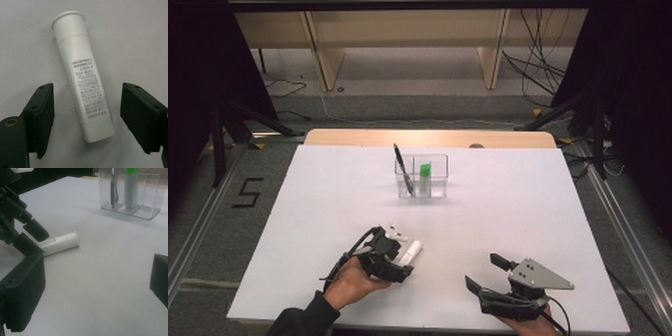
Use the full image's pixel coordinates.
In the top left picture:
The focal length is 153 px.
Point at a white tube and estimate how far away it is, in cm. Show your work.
Position in the image: (83, 75)
Edge pixels: (64, 12), (102, 139)
Apparent span = √((102 - 64)² + (139 - 12)²) = 133 px
True span ≈ 8.8 cm
Distance from the camera = focal length · true span / apparent span = 153 · 8.8 / 133 = 10.1 cm
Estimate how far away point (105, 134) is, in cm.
9.4
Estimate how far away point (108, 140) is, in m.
0.113
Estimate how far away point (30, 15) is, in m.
0.132
